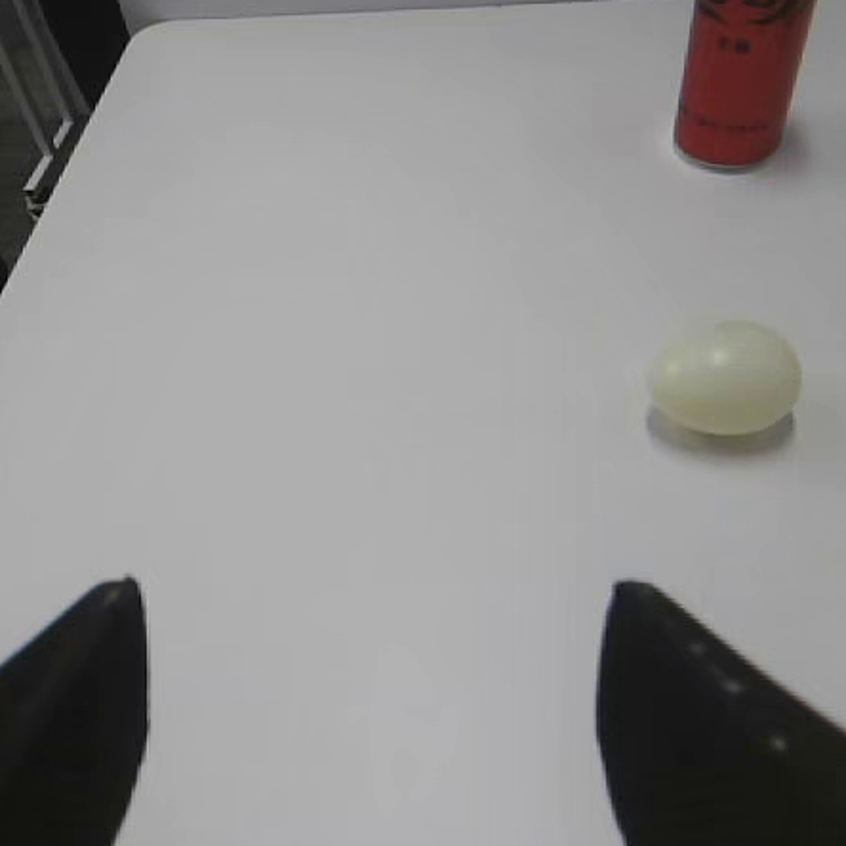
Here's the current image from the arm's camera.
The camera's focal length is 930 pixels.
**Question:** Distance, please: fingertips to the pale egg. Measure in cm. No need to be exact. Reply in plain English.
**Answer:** The separation between the fingertips and the pale egg measures 27 centimeters.

